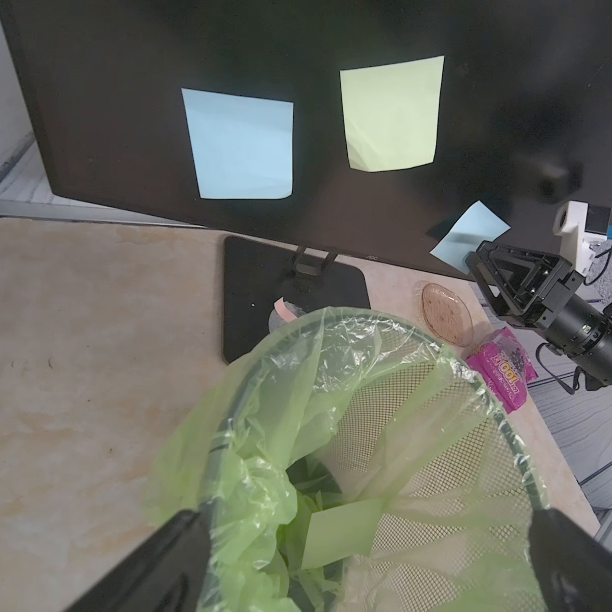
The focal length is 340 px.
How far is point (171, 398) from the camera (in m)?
0.39
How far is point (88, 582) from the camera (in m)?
0.29
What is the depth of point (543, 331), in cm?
35.5
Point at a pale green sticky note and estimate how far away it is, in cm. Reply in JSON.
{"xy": [388, 94], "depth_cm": 25.2}
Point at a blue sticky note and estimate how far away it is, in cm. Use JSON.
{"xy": [239, 128], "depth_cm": 25.8}
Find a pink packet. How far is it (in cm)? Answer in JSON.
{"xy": [501, 360], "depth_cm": 68.3}
